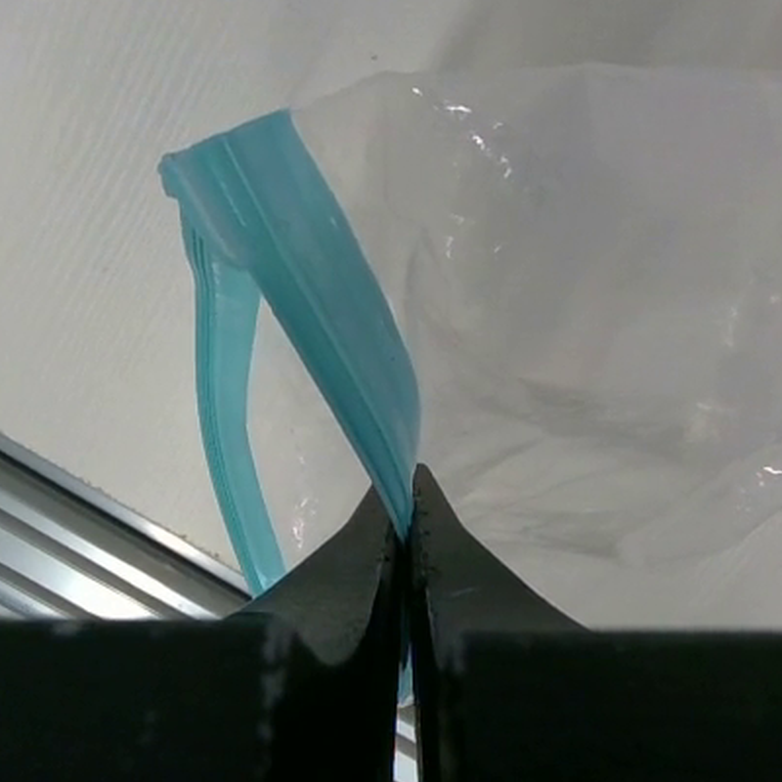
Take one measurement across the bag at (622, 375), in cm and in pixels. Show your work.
Physical span ≈ 22.1 cm
Edge pixels: (587, 68), (645, 565)
Span in pixels = √((645 − 587)² + (565 − 68)²) = 500 px
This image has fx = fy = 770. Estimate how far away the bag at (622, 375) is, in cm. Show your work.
Depth = focal length × physical span ÷ span in pixels = 770 × 22.1 ÷ 500 = 34.0 cm
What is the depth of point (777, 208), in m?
0.319
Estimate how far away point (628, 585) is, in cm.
37.2
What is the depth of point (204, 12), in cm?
31.9
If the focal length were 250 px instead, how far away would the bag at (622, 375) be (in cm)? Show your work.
Depth = focal length × physical span ÷ span in pixels = 250 × 22.1 ÷ 500 = 11.1 cm
